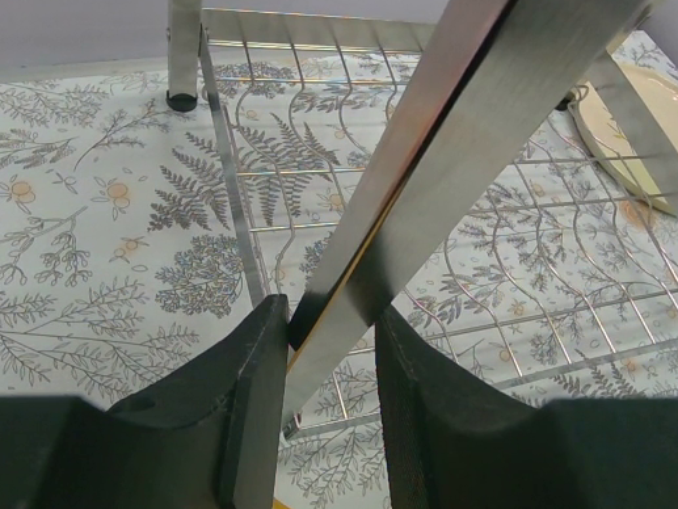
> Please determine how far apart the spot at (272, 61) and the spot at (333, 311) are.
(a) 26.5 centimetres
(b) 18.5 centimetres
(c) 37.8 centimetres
(c) 37.8 centimetres
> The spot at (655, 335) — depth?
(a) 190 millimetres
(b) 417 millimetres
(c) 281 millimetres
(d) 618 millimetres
(b) 417 millimetres
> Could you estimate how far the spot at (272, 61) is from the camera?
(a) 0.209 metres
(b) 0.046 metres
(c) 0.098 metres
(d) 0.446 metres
(d) 0.446 metres
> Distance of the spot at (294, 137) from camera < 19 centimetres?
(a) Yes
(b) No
(b) No
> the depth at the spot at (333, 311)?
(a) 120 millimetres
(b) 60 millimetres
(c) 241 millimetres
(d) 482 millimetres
(a) 120 millimetres
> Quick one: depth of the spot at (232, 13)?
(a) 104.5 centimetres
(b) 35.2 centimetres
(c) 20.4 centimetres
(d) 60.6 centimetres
(b) 35.2 centimetres
